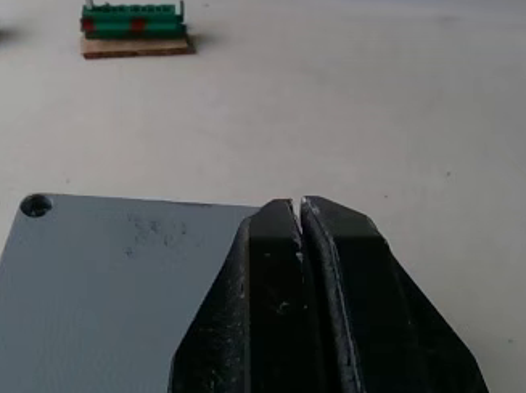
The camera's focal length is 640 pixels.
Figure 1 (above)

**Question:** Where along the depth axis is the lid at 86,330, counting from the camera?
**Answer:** 0.140 meters

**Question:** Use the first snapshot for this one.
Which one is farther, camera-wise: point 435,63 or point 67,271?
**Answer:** point 435,63

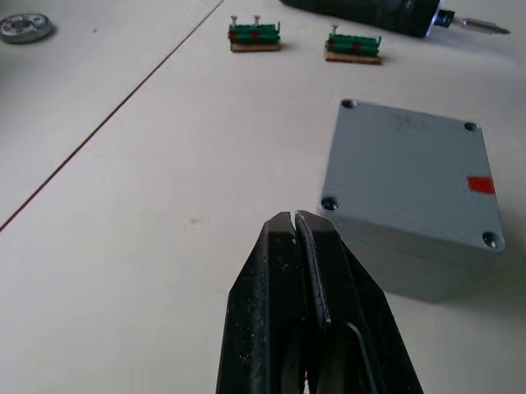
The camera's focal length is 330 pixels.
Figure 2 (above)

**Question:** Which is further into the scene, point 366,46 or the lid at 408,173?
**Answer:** point 366,46

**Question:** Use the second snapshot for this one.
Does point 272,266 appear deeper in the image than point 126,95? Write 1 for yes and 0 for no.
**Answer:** 0

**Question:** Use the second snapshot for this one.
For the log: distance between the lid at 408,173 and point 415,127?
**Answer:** 0.034 meters

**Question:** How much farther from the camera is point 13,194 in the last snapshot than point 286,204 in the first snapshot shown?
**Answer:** 0.111 meters

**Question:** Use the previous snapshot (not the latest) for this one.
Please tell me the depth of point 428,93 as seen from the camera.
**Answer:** 0.290 meters

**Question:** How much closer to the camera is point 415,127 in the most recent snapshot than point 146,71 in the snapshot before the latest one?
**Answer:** 0.121 meters

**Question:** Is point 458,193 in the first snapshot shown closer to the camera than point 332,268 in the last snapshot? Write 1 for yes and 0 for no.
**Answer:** 0

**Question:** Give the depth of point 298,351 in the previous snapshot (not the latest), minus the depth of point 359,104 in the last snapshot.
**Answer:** -0.110 meters

